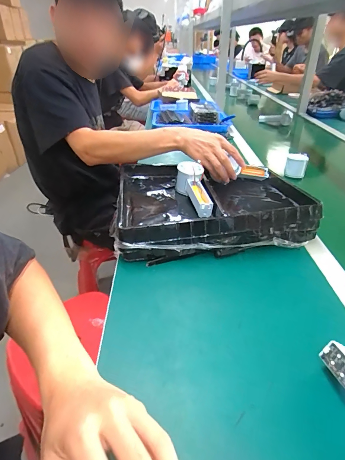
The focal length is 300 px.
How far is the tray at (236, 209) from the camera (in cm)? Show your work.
Edges: (116, 210), (320, 223)
Actual size ≈ 44.2 cm
Size in the image = √((320 - 116)² + (223 - 210)²) = 204 px
Depth = focal length · actual size / size in the image = 300 · 44.2 / 204 = 65.0 cm
